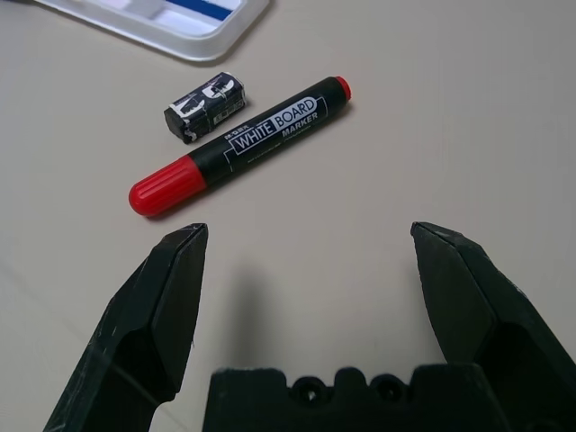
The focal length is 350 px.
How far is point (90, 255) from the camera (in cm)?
15.7
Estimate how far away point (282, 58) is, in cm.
21.7
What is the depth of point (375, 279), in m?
0.155
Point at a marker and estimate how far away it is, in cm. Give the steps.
Location: (229, 155)
Endpoints: (132, 207), (350, 89)
Size in pixels = sqrt((350 - 132)^2 + (207 - 89)^2) = 248 px
Physical size: about 12.4 cm
Depth = focal length * physical size / size in pixels = 350 * 12.4 / 248 = 17.5 cm
